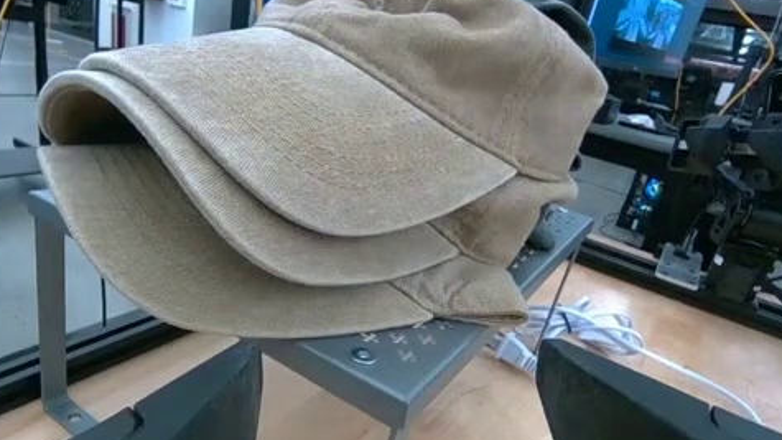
What is the forward (approach-axis) distance from the jaw tips to the grey perforated stand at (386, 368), in mm? Format: JSON
Answer: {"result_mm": 62}
